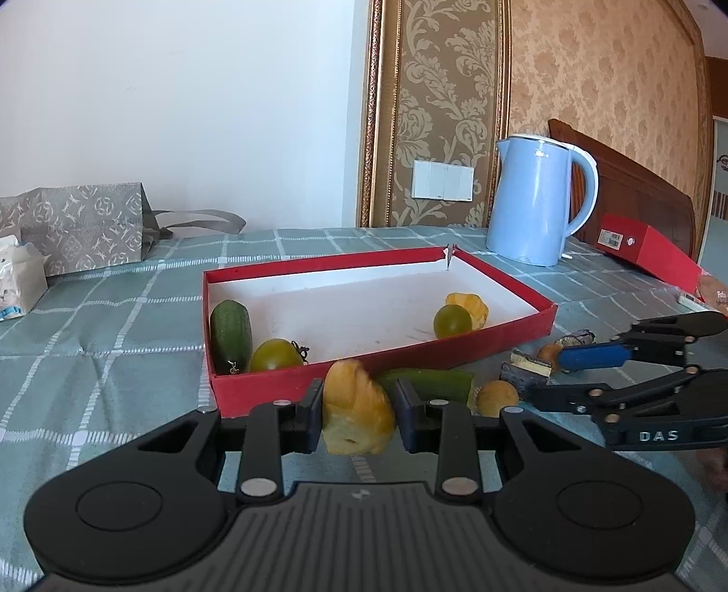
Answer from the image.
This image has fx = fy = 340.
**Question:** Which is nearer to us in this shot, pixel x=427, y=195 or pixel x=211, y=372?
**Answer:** Pixel x=211, y=372

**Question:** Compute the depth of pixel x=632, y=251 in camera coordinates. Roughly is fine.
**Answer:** About 0.60 m

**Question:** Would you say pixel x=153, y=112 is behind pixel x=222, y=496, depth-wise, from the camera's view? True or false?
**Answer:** True

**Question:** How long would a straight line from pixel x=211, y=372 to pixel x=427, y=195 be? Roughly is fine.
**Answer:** About 0.71 m

